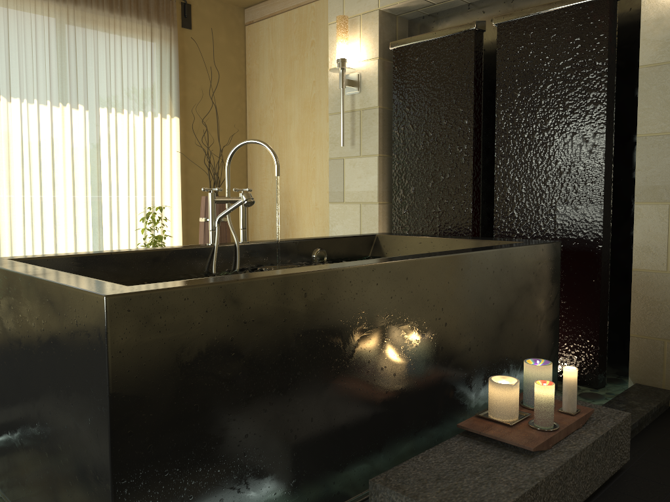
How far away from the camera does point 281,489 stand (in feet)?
5.08

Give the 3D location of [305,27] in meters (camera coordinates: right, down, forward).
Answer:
(-0.24, -1.79, 4.64)

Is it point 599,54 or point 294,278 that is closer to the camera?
point 294,278

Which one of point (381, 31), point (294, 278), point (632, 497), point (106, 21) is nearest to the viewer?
point (294, 278)

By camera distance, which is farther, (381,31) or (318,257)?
(381,31)

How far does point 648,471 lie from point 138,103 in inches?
160

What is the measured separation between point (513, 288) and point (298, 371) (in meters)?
1.17

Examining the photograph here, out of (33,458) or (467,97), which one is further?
(467,97)

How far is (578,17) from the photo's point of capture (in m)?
2.83

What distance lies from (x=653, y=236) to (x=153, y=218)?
301cm

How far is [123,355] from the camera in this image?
3.98ft

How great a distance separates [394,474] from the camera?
5.19ft

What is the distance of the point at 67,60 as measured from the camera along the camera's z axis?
4104 millimetres

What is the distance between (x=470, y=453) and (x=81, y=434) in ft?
3.48

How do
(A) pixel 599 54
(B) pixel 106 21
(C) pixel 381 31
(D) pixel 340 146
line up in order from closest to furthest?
(A) pixel 599 54 → (C) pixel 381 31 → (D) pixel 340 146 → (B) pixel 106 21

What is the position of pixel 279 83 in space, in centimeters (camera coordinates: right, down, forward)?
(-47, -142, 491)

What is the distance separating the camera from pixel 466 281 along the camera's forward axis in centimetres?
213

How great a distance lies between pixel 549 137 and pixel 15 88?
134 inches

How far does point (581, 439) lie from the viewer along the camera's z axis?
181cm

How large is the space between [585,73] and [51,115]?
11.2 ft

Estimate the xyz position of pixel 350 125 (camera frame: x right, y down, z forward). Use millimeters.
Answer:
(102, -849, 3920)

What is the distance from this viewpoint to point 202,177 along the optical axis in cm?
497

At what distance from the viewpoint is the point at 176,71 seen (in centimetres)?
470
